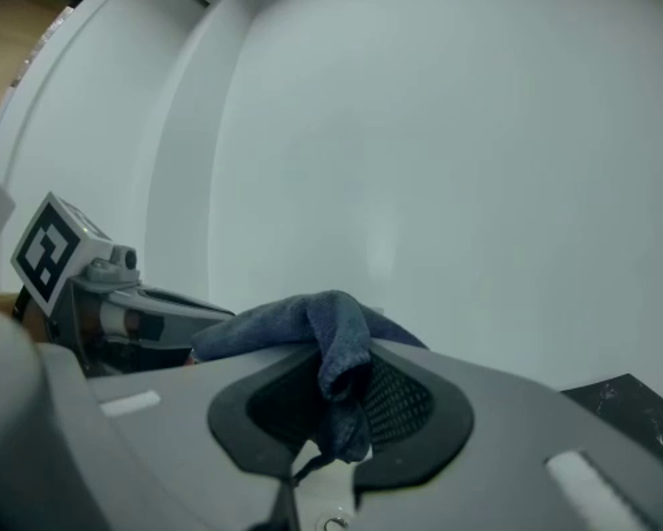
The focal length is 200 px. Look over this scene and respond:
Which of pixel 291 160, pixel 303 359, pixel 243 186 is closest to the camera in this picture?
pixel 303 359

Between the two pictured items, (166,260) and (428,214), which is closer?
(428,214)

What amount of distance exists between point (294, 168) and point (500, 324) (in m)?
0.518

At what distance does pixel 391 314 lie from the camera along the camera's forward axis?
0.347m

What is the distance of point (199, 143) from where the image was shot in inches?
20.83

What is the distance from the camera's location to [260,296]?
492 millimetres

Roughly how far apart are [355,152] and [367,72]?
0.222 m

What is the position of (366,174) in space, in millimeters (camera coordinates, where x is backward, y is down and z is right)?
(-359, -176, 66)

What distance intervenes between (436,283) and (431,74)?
42.8cm

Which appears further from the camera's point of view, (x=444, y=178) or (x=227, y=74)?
(x=227, y=74)

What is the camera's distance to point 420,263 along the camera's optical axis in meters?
0.321

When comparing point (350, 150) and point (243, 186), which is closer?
point (350, 150)

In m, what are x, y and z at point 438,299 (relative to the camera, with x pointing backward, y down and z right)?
(-0.310, 0.060, 0.176)

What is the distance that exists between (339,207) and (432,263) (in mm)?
205

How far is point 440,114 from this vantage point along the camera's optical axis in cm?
28.4

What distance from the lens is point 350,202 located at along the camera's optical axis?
14.78 inches

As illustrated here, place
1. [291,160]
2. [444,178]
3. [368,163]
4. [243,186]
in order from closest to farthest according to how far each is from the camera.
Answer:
[444,178]
[368,163]
[291,160]
[243,186]

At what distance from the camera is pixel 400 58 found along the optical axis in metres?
0.302

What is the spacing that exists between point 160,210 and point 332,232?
0.490m

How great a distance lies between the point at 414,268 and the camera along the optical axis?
1.072ft

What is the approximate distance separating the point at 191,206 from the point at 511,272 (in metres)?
0.794

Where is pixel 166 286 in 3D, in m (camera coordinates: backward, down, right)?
(-0.485, 0.068, -0.463)

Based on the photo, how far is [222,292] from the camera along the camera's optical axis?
568 millimetres
